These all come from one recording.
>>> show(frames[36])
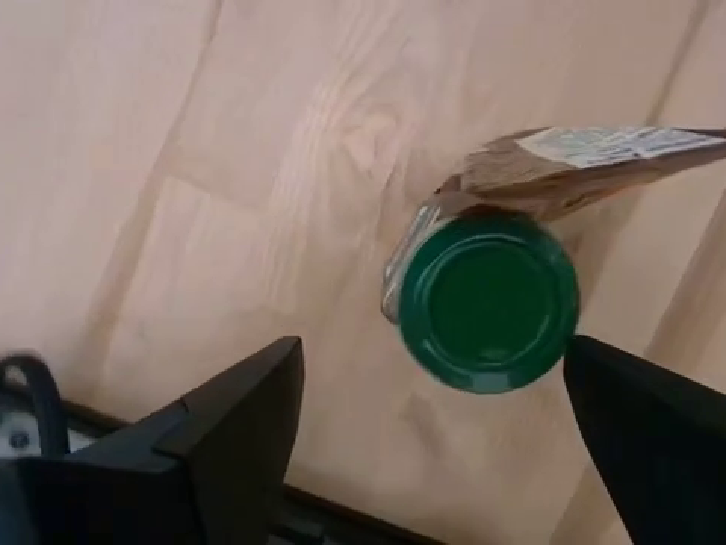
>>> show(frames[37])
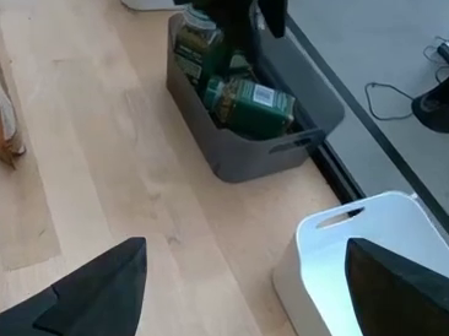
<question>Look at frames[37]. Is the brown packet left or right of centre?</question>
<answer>left</answer>
